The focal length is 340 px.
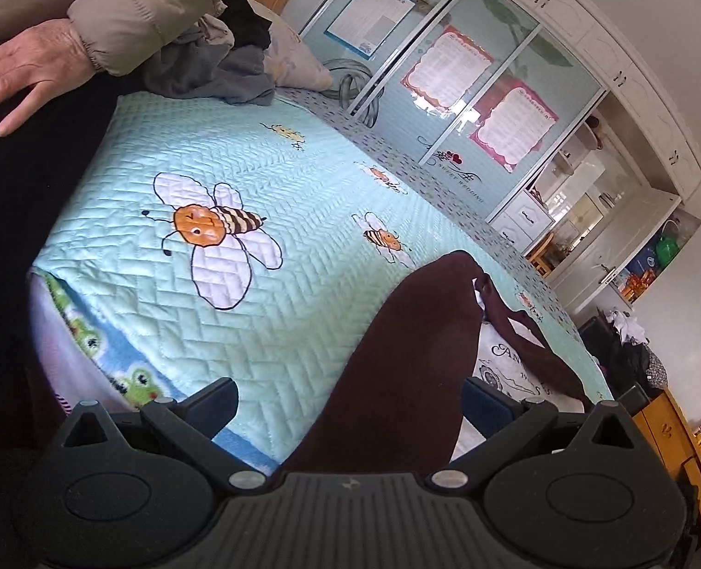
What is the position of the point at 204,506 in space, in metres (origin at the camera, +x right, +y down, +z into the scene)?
(-0.026, 0.039, 0.048)

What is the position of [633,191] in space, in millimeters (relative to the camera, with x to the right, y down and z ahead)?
(2935, -1002, 2590)

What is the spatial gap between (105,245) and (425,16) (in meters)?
2.70

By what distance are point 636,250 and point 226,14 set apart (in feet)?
10.45

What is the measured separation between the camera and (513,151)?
2.31m

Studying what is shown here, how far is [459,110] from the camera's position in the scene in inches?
89.47

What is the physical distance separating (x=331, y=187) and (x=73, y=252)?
470 mm

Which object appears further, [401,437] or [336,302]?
[336,302]

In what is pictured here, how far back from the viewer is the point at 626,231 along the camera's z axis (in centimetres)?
244.7

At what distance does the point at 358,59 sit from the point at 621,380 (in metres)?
2.79

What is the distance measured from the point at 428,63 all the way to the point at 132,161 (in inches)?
98.96

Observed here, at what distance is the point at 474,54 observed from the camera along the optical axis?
2.03 m

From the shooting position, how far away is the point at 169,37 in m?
0.22

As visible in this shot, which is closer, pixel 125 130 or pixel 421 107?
pixel 125 130

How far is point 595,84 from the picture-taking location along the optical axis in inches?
73.10

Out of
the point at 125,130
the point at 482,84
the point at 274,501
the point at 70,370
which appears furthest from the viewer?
the point at 482,84

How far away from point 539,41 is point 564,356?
7.985ft

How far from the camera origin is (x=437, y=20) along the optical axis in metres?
1.95

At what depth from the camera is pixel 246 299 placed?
0.899 feet

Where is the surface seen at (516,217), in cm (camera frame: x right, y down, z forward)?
(132.7, -54.6, 251.3)

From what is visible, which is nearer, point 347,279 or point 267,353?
point 267,353

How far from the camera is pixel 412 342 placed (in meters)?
0.36

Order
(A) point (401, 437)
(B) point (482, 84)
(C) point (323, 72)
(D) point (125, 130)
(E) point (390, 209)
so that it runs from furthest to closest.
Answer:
(B) point (482, 84), (C) point (323, 72), (E) point (390, 209), (D) point (125, 130), (A) point (401, 437)
